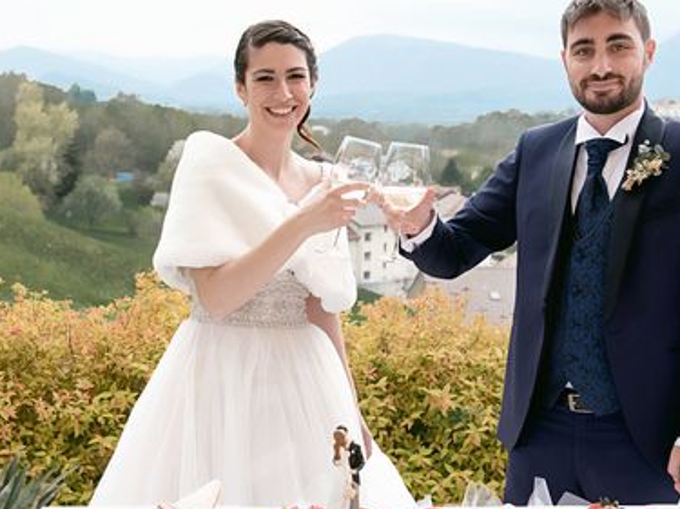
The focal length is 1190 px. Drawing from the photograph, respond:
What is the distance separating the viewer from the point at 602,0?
2.80 meters

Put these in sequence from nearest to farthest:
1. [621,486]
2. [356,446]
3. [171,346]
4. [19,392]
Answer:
[356,446] < [621,486] < [171,346] < [19,392]

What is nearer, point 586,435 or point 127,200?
point 586,435

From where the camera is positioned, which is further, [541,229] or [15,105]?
[15,105]

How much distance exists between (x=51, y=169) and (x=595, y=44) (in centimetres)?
390

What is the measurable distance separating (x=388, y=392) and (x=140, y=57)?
274cm

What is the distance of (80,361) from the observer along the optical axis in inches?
174

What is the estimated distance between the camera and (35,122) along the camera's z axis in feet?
20.1

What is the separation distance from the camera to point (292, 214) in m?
3.03

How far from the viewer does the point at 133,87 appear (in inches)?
251

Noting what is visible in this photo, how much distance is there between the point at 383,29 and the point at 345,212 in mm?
3559

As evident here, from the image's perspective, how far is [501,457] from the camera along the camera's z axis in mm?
4507

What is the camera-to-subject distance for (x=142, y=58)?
641 cm

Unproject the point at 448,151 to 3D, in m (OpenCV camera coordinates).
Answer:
(0.57, -0.54, 6.21)

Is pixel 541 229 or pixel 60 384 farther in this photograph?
pixel 60 384

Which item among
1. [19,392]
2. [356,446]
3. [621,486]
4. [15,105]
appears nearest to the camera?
[356,446]

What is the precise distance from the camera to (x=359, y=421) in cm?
342

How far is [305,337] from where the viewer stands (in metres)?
3.39

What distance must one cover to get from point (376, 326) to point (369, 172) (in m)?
2.34

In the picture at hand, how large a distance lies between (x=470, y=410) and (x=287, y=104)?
1.68 metres

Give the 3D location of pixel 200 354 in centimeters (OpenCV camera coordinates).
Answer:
(-40, 28, 336)

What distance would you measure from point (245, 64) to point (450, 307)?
6.61 ft

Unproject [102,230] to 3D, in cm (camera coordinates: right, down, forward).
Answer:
(-123, -12, 614)
